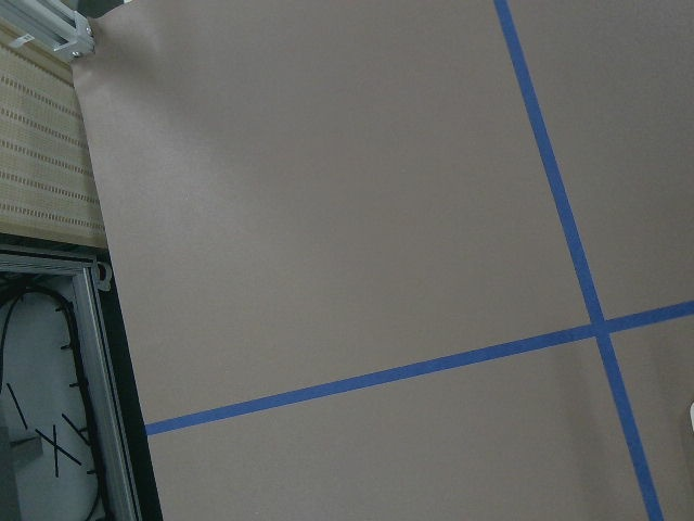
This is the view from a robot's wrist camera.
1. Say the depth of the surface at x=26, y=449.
51.1 inches, roughly.
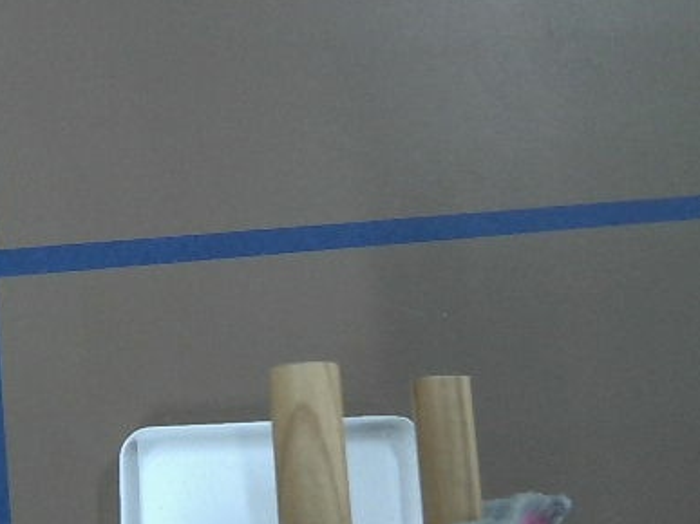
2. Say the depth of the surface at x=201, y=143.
12.5 inches, roughly.
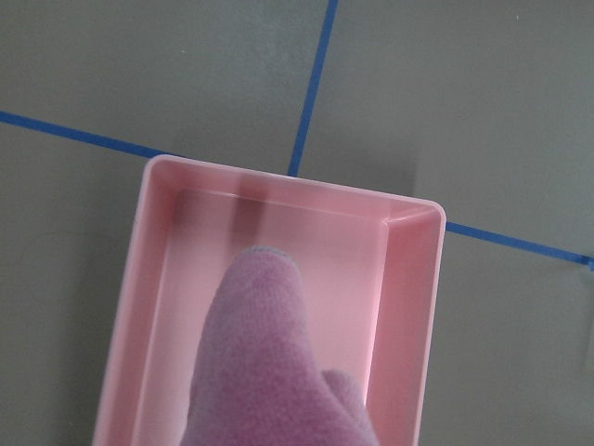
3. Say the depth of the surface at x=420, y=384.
13.8 inches, roughly.
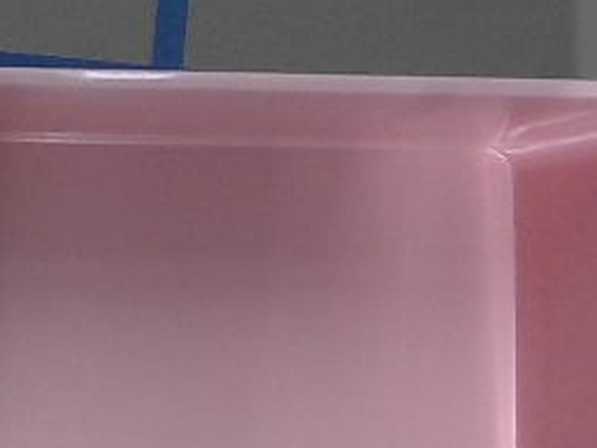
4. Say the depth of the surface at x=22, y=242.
12.9 inches, roughly.
